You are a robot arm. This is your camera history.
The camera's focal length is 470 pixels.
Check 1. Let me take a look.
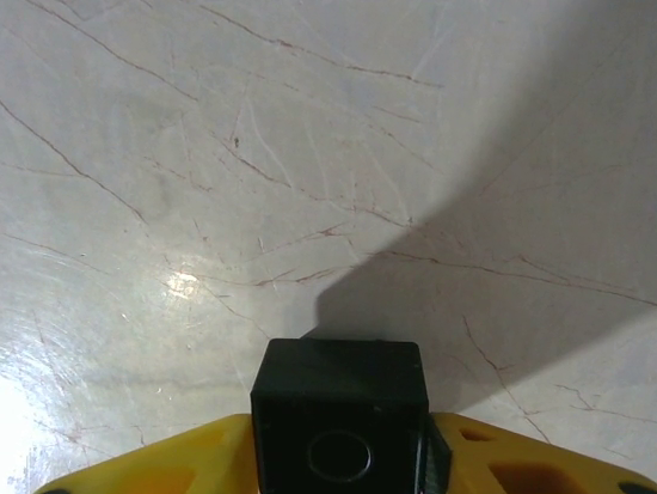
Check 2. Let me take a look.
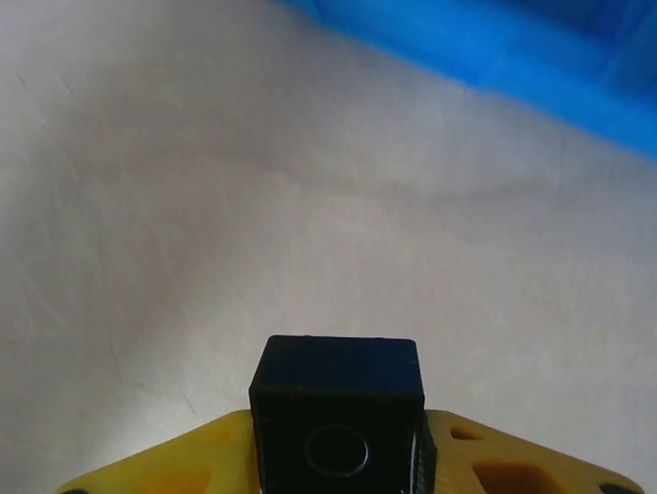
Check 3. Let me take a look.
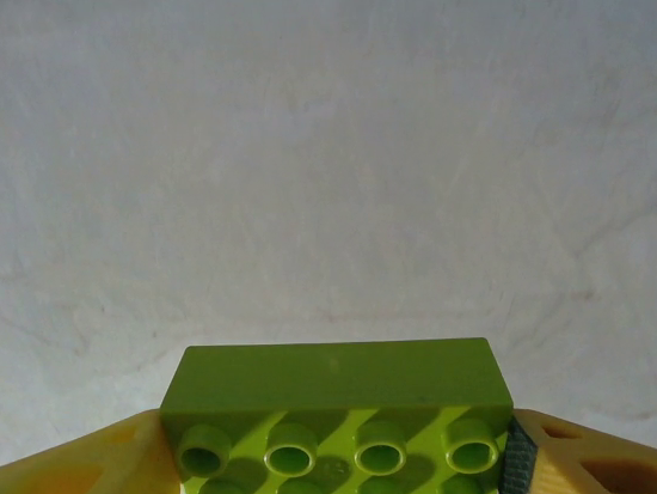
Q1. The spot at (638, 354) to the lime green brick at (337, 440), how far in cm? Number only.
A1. 14.4

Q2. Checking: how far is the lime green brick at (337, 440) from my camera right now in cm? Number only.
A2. 8.5

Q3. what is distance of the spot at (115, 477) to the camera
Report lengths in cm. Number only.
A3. 6.5

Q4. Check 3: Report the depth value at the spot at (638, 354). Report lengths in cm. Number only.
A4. 17.2

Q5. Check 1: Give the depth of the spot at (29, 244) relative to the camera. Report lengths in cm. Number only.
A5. 10.2

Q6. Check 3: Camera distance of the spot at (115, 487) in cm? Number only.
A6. 6.2

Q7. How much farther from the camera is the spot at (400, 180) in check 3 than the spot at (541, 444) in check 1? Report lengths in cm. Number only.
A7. 9.8

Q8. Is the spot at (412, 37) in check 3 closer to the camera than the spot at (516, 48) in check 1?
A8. No.

